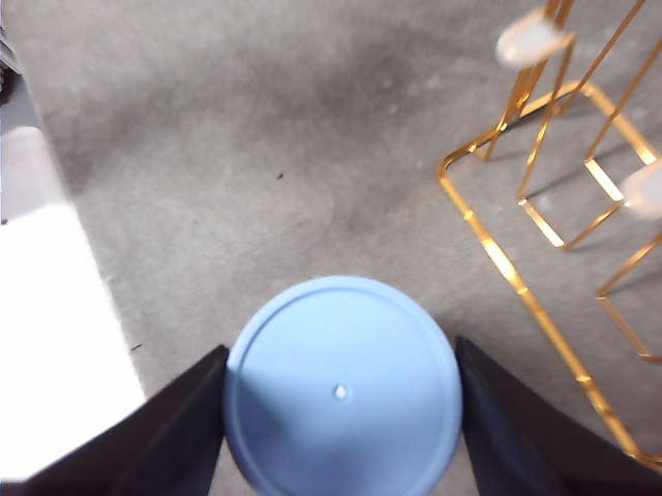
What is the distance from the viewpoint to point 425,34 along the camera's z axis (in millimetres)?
374

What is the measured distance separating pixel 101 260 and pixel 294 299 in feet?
0.952

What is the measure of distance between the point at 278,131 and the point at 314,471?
0.301m

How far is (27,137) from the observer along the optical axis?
1.300 ft

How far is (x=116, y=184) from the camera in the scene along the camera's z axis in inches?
14.58

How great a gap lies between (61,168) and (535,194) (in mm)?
367

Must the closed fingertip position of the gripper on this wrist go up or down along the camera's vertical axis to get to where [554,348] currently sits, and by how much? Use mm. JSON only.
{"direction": "down", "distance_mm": 34}

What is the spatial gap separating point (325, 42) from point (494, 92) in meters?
0.142

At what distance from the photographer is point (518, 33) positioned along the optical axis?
0.193 m

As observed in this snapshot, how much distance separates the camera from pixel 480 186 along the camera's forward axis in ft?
1.082

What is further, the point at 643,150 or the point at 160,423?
the point at 643,150

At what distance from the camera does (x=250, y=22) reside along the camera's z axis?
0.402 meters

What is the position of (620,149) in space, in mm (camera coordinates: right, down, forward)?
(194, -67, 324)

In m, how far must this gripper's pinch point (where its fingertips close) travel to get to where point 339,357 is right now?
0.015

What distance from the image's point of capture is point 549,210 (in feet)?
1.042

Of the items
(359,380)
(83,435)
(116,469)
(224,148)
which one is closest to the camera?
(116,469)

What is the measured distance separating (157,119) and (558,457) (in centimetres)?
38.7

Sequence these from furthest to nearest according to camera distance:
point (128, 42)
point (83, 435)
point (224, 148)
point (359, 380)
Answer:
point (128, 42) > point (224, 148) > point (83, 435) > point (359, 380)

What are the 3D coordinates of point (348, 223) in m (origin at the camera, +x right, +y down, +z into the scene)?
(0.006, -0.017, 0.335)

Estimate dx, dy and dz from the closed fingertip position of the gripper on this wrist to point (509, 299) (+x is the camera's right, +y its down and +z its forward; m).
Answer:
(0.109, 0.005, 0.180)

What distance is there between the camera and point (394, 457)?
0.332ft

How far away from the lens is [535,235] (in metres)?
0.314

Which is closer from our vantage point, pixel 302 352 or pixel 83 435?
pixel 302 352

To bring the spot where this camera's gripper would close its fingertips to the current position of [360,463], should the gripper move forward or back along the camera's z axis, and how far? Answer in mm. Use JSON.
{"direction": "back", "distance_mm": 21}

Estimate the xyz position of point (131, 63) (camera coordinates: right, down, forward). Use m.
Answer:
(-0.180, -0.159, 0.406)
